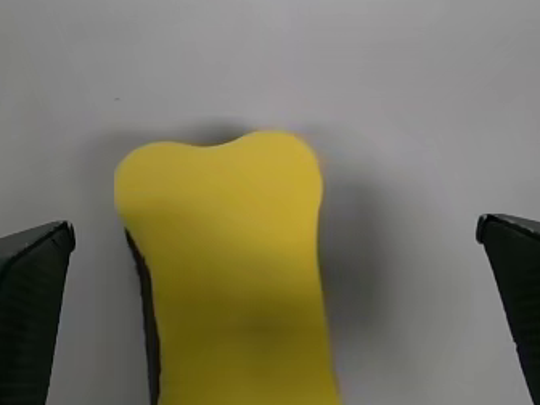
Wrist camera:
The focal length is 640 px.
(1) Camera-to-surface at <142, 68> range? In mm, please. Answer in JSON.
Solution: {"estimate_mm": 136}
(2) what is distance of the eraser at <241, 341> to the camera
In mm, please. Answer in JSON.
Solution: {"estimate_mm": 106}
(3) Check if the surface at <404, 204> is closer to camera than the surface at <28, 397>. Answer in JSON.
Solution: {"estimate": false}
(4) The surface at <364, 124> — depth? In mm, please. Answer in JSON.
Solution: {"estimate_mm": 140}
